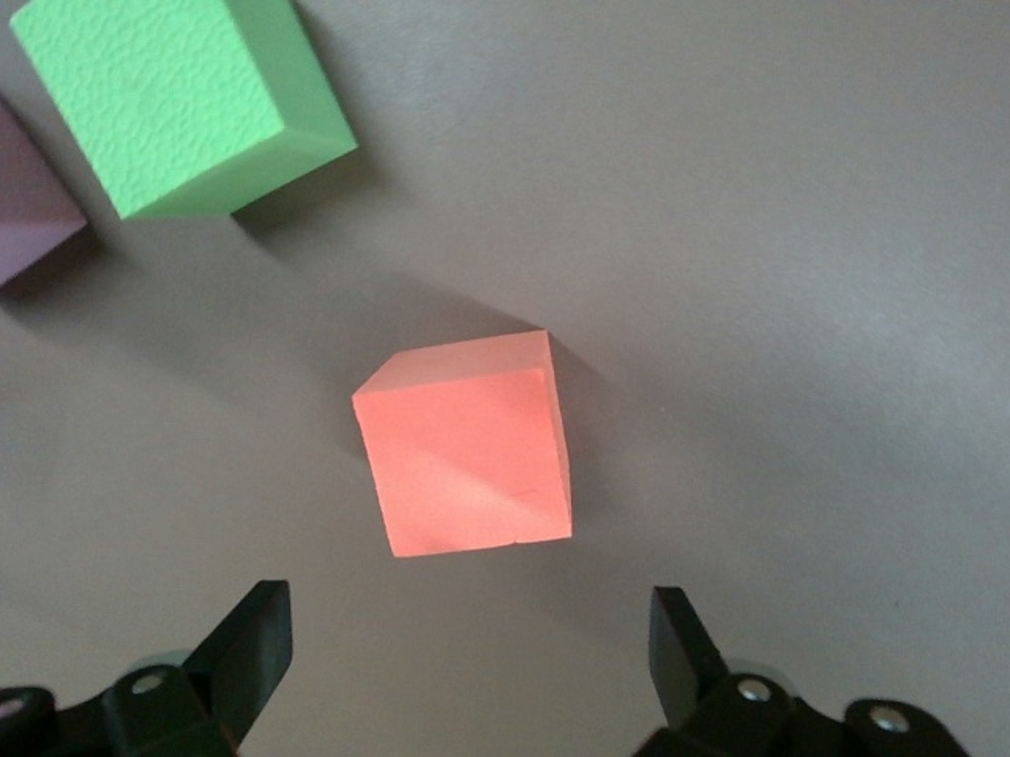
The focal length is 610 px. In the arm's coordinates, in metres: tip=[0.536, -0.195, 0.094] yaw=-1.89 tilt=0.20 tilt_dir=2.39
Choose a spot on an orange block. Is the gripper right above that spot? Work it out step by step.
Orange block: pixel (467, 450)
Spot straight below the gripper: (489, 539)
Error right in the picture ≈ -0.005 m
Error up in the picture ≈ 0.032 m
Picture right, in the arm's axes = (cos(yaw), sin(yaw)) = (cos(-1.89), sin(-1.89)) = (-0.314, -0.949)
Picture up, in the arm's axes = (-sin(yaw), cos(yaw)) = (0.949, -0.314)
Move = error right × picture right + error up × picture up = -0.005 × (-0.314, -0.949) + 0.032 × (0.949, -0.314) = (0.032, -0.005) m
New position = tip + move = (0.536, -0.195) + (0.032, -0.005) = (0.568, -0.200) m
Length of the move = √(0.032² + (-0.005)²) = 0.032 m
Lined up (within 0.02 m)? 0.032 ≥ 0.02, so no
